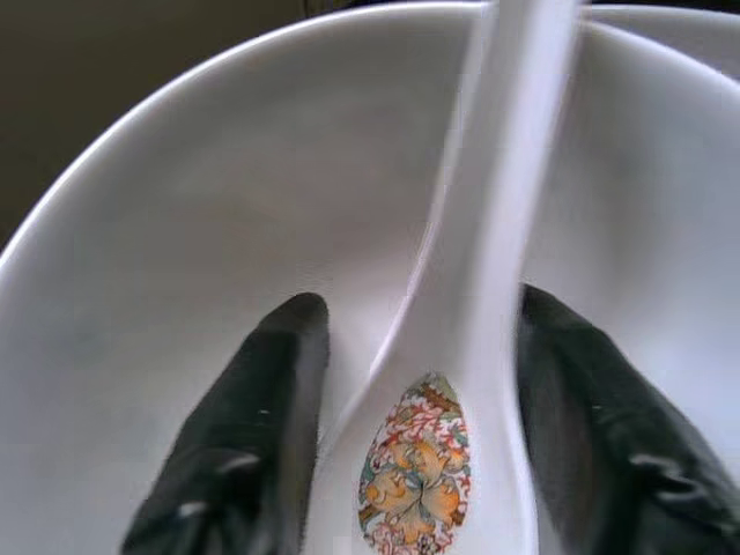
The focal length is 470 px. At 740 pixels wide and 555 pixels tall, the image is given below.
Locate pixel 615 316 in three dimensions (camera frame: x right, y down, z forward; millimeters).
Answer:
(53, 10, 102)

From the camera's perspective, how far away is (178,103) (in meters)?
0.09

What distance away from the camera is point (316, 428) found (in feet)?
0.28

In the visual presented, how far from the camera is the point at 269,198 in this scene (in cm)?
10.2

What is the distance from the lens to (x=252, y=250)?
0.349 ft

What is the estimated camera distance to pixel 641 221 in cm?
9.4

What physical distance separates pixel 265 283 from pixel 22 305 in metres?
0.05

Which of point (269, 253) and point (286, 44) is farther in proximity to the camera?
point (269, 253)

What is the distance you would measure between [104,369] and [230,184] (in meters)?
0.05

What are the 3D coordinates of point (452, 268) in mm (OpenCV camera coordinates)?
(17, -1, 96)

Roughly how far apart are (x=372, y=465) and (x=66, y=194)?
7.8 cm

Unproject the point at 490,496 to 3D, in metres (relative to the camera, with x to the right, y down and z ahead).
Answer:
(0.022, 0.041, 0.086)

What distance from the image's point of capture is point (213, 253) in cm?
10.3

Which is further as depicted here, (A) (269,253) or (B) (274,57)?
(A) (269,253)

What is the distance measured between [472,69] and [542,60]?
12mm

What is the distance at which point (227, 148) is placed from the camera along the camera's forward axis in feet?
0.31

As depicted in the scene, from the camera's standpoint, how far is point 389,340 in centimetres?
10.6

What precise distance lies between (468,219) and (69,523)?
95 mm

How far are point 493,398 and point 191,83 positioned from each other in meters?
0.08

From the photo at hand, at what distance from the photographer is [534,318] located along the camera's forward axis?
0.261ft
